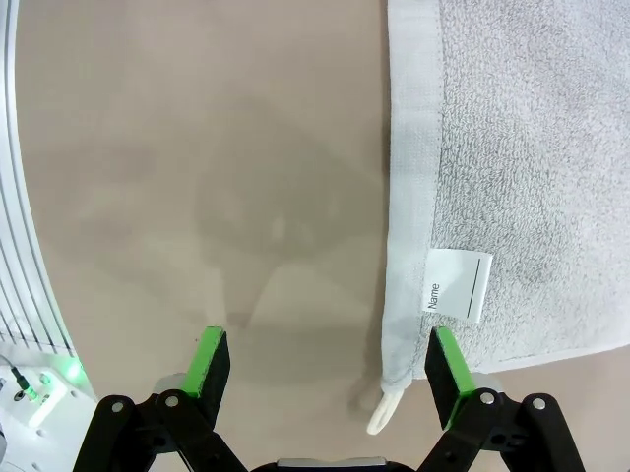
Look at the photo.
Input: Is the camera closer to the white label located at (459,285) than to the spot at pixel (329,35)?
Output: No.
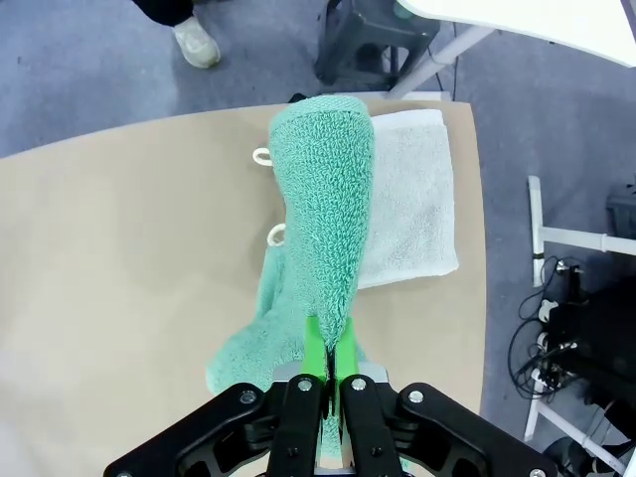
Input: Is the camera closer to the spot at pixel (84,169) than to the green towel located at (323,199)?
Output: No.
